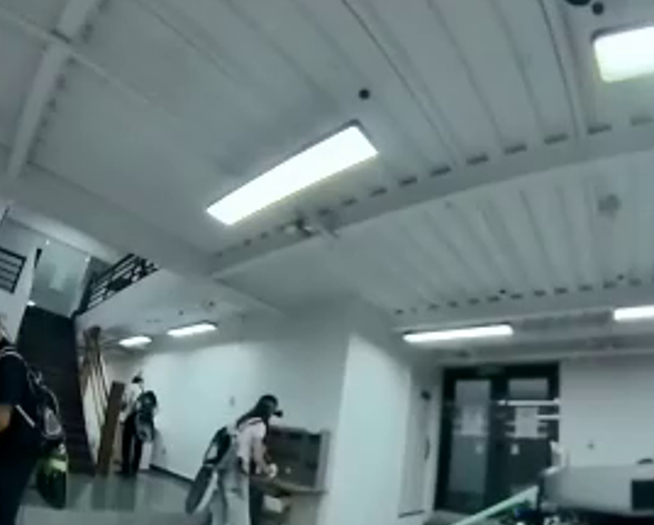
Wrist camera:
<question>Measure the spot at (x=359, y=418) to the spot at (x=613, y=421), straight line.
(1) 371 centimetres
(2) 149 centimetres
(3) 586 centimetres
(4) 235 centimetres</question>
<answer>(1)</answer>
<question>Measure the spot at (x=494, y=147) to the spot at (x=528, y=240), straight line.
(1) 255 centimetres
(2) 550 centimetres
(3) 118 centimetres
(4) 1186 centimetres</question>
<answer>(3)</answer>
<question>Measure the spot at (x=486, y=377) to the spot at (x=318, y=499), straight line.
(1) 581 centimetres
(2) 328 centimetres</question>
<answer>(2)</answer>
